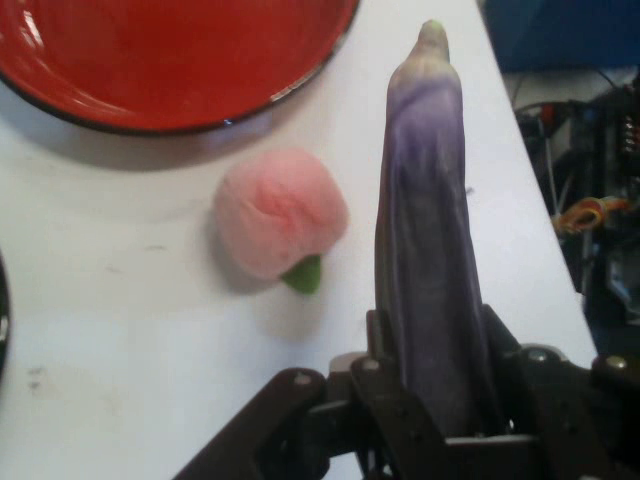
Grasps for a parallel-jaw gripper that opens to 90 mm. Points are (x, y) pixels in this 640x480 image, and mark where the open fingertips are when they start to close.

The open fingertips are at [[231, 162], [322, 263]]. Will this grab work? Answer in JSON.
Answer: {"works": true}

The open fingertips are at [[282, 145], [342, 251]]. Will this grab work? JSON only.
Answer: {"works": true}

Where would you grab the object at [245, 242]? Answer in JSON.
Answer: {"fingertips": [[206, 245], [350, 180]]}

